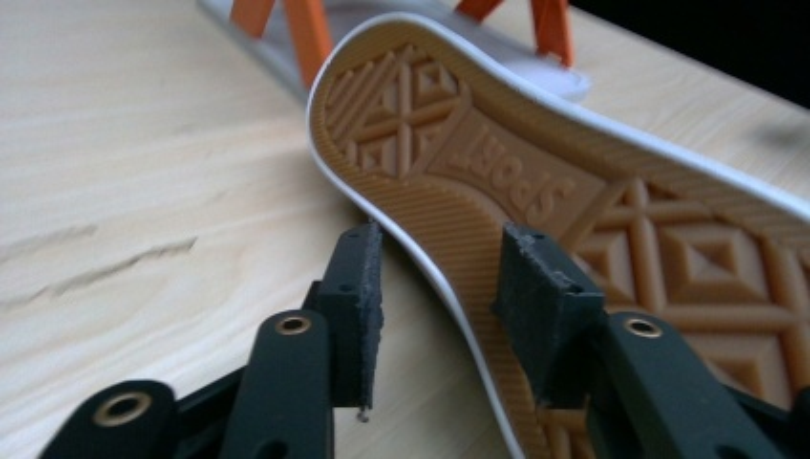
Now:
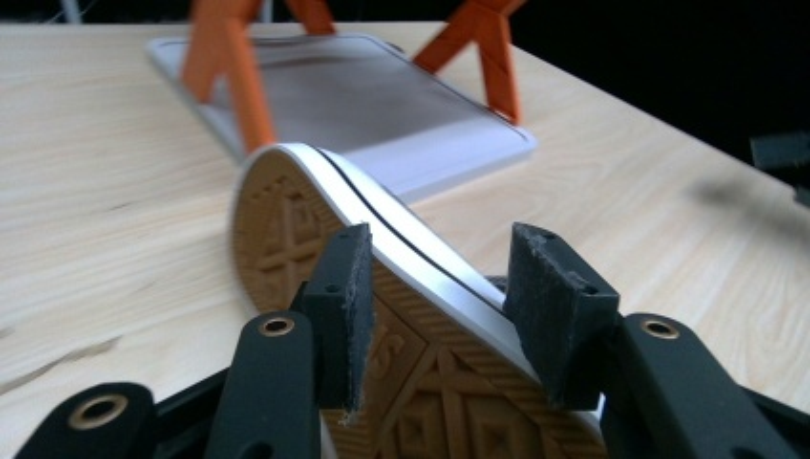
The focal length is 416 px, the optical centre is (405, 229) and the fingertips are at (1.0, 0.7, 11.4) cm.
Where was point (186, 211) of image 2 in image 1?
[248, 133]
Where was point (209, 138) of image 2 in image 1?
[262, 73]
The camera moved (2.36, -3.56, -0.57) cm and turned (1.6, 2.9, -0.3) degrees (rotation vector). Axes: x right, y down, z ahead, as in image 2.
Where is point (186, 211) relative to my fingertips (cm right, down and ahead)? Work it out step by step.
Match in image 1: (248, 133)
Lens distortion: small
Without the rotation = (248, 133) rotated by (-1.6, -2.9, 0.3) degrees = (225, 142)
Shift in y = 142 − 211 = -69 px
Pixels from centre = 142 − 229 = -87 px
Depth = (focal length × move down − pixels from centre × move ahead) / shift = (416 × (-3.56) − (-87) × (-0.57)) / (-69) = (-1480.96 − 49.59) / (-69) = -1530.55 / (-69) = 22.2 cm
Right of the camera = (x − centre x) × depth / focal length = (186 − 405) × 22.2 / 416 = -11.7 cm
Down from the camera = (y − centre y) × depth / focal length = (211 − 229) × 22.2 / 416 = -1.0 cm
Offset = (right, down, depth) − fingertips = (-11.7, -1.0, 22.2) − (1.0, 0.7, 11.4) = (-12.7, -1.7, 10.8) cm
Between the fingers? no
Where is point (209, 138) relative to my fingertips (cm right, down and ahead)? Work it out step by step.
Match in image 1: (262, 73)
Lens distortion: small
Without the rotation = (262, 73) rotated by (-1.6, -2.9, 0.3) degrees = (240, 83)
Shift in y = 83 − 138 = -55 px
Pixels from centre = 83 − 229 = -146 px
Depth = (focal length × move down − pixels from centre × move ahead) / shift = (416 × (-3.56) − (-146) × (-0.57)) / (-55) = (-1480.96 − 83.22) / (-55) = -1564.18 / (-55) = 28.4 cm
Right of the camera = (x − centre x) × depth / focal length = (209 − 405) × 28.4 / 416 = -13.4 cm
Down from the camera = (y − centre y) × depth / focal length = (138 − 229) × 28.4 / 416 = -6.2 cm
Offset = (right, down, depth) − fingertips = (-13.4, -6.2, 28.4) − (1.0, 0.7, 11.4) = (-14.4, -6.9, 17.0) cm
Between the fingers? no
